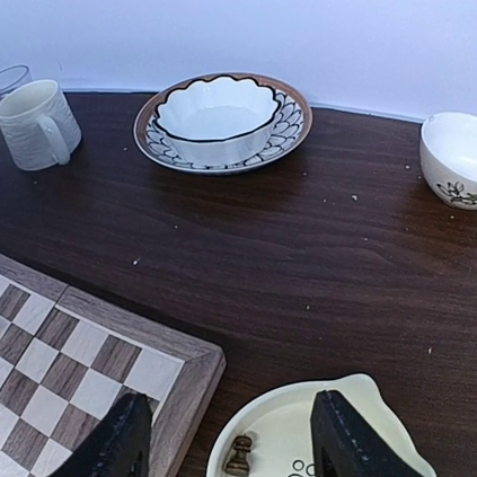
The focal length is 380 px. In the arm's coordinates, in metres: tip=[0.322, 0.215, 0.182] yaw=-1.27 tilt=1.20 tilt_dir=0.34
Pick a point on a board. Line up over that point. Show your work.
Board: at (15, 403)
Going straight down, the gripper lands at: (258, 469)
Gap right in the picture ≈ -0.175 m
Gap up in the picture ≈ 0.033 m
Picture right, in the arm's axes = (cos(yaw), sin(yaw)) = (cos(-1.27), sin(-1.27)) = (0.296, -0.955)
Picture up, in the arm's axes = (-sin(yaw), cos(yaw)) = (0.955, 0.296)
Move = gap right × picture right + gap up × picture up = -0.175 × (0.296, -0.955) + 0.033 × (0.955, 0.296) = (-0.020, 0.177) m
New position = tip + move = (0.322, 0.215) + (-0.020, 0.177) = (0.302, 0.392) m
Length of the move = √((-0.020)² + 0.177²) = 0.178 m
Already lined up (within 0.02 m)? 0.178 ≥ 0.02, so no
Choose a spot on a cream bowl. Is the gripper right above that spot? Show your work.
Cream bowl: at (471, 160)
Going straight down, the gripper lands at: (258, 469)
Gap right in the picture ≈ 0.259 m
Gap up in the picture ≈ 0.266 m
Picture right, in the arm's axes = (cos(yaw), sin(yaw)) = (cos(-1.27), sin(-1.27)) = (0.296, -0.955)
Picture up, in the arm's axes = (-sin(yaw), cos(yaw)) = (0.955, 0.296)
Move = gap right × picture right + gap up × picture up = 0.259 × (0.296, -0.955) + 0.266 × (0.955, 0.296) = (0.331, -0.169) m
New position = tip + move = (0.322, 0.215) + (0.331, -0.169) = (0.653, 0.046) m
Length of the move = √(0.331² + (-0.169)²) = 0.372 m
Lined up (within 0.02 m)? 0.372 ≥ 0.02, so no
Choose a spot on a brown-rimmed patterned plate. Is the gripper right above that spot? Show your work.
Brown-rimmed patterned plate: at (293, 117)
Going straight down, the gripper lands at: (258, 469)
Gap right in the picture ≈ 0.064 m
Gap up in the picture ≈ 0.347 m
Picture right, in the arm's axes = (cos(yaw), sin(yaw)) = (cos(-1.27), sin(-1.27)) = (0.296, -0.955)
Picture up, in the arm's axes = (-sin(yaw), cos(yaw)) = (0.955, 0.296)
Move = gap right × picture right + gap up × picture up = 0.064 × (0.296, -0.955) + 0.347 × (0.955, 0.296) = (0.350, 0.042) m
New position = tip + move = (0.322, 0.215) + (0.350, 0.042) = (0.672, 0.257) m
Length of the move = √(0.350² + 0.042²) = 0.353 m
Lined up (within 0.02 m)? 0.353 ≥ 0.02, so no
